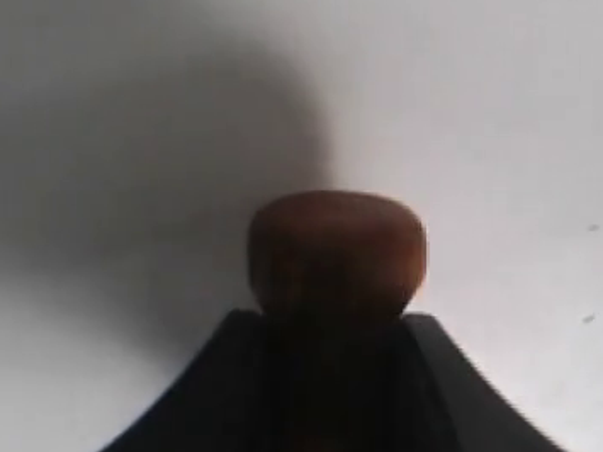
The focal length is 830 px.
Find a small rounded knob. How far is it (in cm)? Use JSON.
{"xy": [337, 247], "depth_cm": 10.6}
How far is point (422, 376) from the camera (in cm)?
9.6
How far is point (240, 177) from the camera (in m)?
0.127
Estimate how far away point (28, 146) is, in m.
0.118
